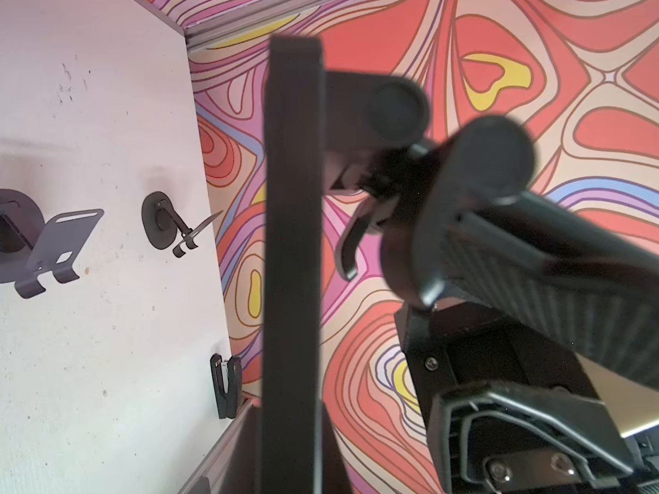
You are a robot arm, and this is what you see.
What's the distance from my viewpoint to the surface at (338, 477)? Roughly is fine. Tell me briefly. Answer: In camera coordinates, the surface at (338, 477) has a depth of 0.07 metres.
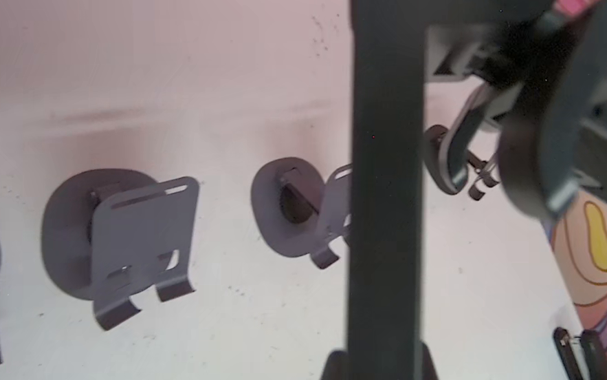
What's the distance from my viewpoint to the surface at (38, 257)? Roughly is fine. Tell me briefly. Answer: In camera coordinates, the surface at (38, 257) has a depth of 0.32 metres.
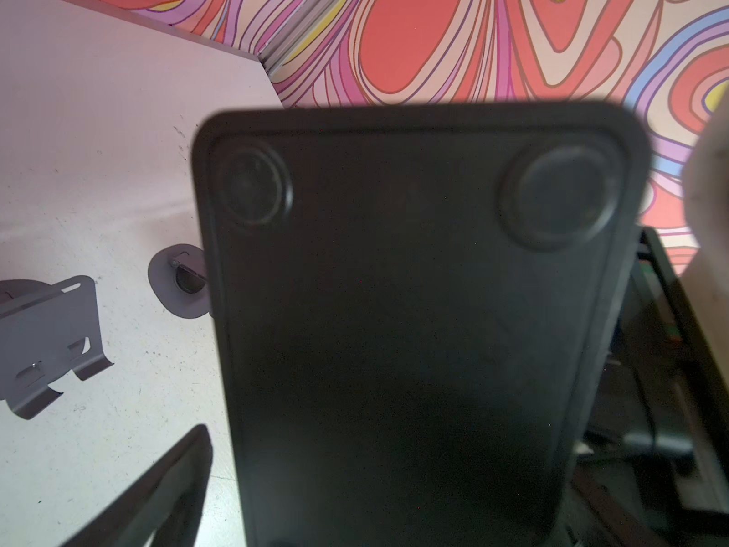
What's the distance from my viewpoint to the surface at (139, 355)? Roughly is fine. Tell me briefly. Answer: In camera coordinates, the surface at (139, 355) has a depth of 0.28 metres.
